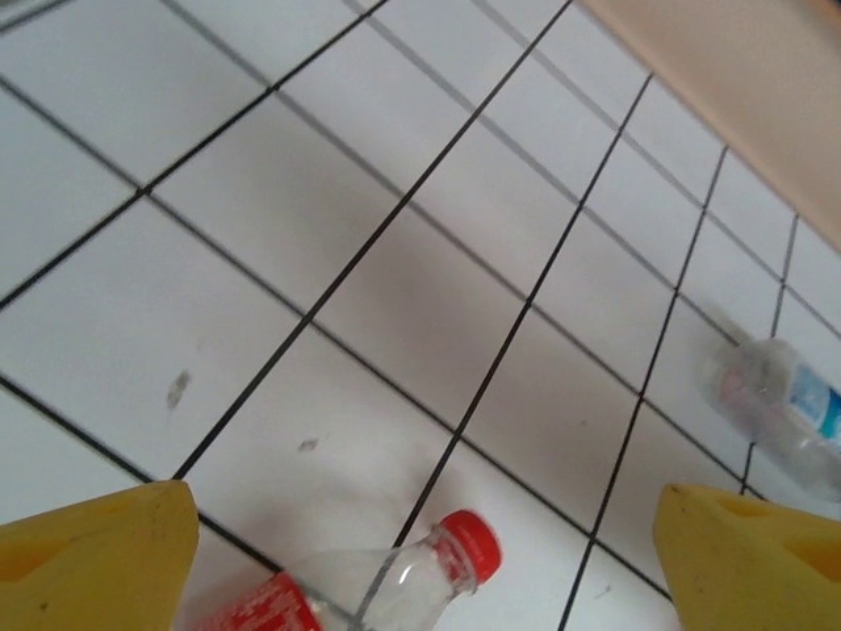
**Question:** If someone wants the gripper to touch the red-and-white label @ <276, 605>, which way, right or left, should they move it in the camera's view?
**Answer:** left

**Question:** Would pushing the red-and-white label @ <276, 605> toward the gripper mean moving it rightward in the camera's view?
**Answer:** yes

